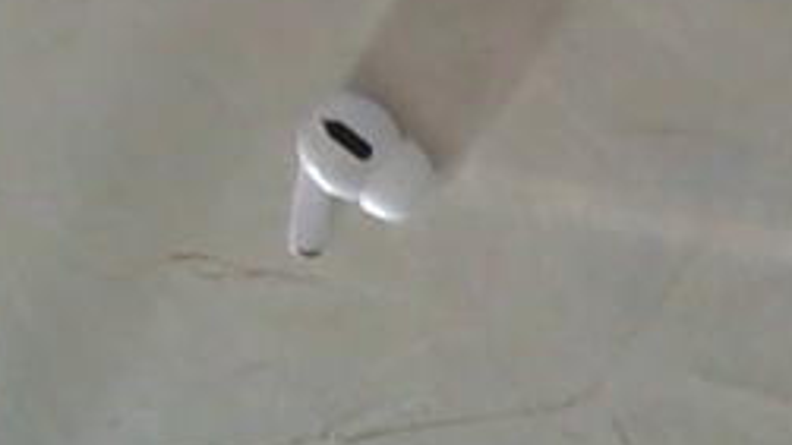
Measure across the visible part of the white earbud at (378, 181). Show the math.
Actual span ~ 2.1 cm
Endpoints: (297, 173), (426, 186)
Apparent span = sqrt((426 - 297)**2 + (186 - 173)**2) = 130 px
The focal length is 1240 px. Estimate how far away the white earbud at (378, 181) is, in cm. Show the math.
Distance = focal length * actual span / apparent span = 1240 * 2.1 / 130 = 20.0 cm
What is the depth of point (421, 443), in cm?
21.6
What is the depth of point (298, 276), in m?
0.218
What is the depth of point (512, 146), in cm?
19.0
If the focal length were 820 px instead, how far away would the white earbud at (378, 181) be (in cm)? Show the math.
Distance = focal length * actual span / apparent span = 820 * 2.1 / 130 = 13.2 cm
